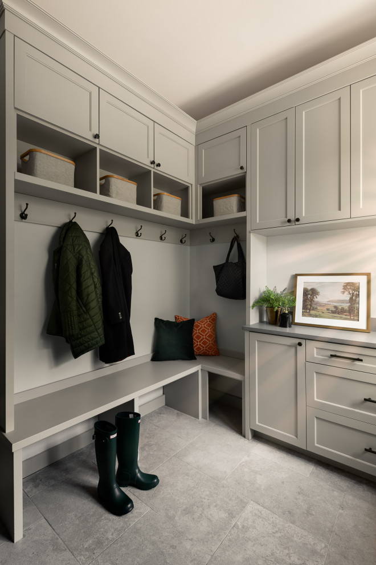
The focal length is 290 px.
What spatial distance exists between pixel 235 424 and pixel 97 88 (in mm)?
2733

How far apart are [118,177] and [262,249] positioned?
130 cm

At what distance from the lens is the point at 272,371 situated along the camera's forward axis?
213 centimetres

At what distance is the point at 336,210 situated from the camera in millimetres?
1900

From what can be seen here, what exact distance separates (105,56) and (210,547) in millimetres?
2756

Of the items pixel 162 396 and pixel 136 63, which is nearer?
pixel 136 63

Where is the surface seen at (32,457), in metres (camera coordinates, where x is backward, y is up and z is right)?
(-1.88, -1.13, -1.00)

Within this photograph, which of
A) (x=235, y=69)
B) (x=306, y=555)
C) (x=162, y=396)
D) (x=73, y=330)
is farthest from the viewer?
(x=162, y=396)

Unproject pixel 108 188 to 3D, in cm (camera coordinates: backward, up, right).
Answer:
(-206, 67, -56)

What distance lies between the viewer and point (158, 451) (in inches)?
83.3

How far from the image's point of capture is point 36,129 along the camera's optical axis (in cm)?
172

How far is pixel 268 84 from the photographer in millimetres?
2312

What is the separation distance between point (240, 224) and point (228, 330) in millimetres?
1020

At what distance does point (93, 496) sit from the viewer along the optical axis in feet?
5.53

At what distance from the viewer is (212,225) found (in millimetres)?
2834

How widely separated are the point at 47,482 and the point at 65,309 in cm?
107

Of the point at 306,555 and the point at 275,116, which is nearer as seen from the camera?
the point at 306,555

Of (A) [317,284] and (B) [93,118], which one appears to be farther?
(A) [317,284]

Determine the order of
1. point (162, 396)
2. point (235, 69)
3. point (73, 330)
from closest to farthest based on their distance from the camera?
point (73, 330) → point (235, 69) → point (162, 396)

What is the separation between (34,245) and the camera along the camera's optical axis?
190cm

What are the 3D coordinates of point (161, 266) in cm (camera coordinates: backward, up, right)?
(-283, 16, -26)

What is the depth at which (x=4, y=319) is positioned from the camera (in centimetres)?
146

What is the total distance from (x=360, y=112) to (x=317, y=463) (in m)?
2.29
